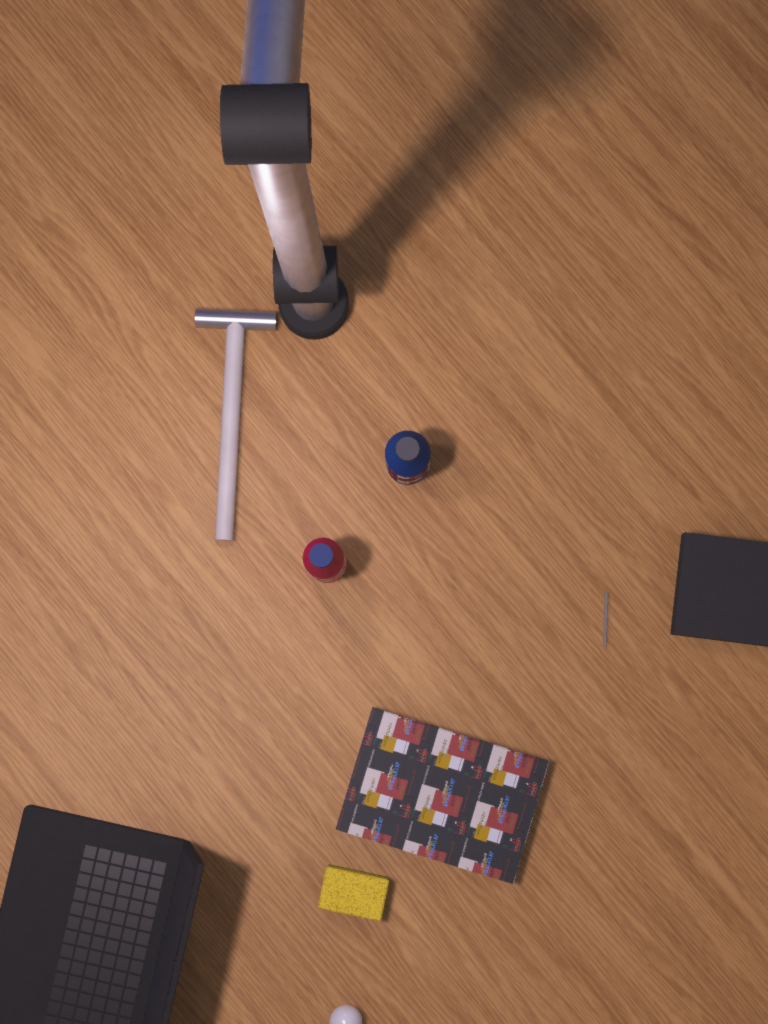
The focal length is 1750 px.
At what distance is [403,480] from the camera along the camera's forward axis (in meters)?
2.339

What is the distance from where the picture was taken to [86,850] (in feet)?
7.673

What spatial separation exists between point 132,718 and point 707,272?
0.993 meters

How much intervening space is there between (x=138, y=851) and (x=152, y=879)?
41mm

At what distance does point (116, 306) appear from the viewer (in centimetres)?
241.8

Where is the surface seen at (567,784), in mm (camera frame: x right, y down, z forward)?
(246, 365, 2349)

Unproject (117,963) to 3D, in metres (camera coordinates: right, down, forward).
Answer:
(-0.353, 0.599, 2.325)

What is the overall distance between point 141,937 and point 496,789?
0.511 meters

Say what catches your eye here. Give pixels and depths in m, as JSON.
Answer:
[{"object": "laptop", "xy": [94, 921], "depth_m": 2.330}, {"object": "bottle", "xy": [324, 560], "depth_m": 2.212}]

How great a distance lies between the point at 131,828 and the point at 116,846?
0.031 meters

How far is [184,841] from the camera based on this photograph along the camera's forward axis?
2331 millimetres

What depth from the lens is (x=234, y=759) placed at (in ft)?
7.741

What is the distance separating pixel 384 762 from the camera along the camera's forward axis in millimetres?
2323

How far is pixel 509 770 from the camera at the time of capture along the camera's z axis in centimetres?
232.0

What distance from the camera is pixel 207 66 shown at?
96.35 inches
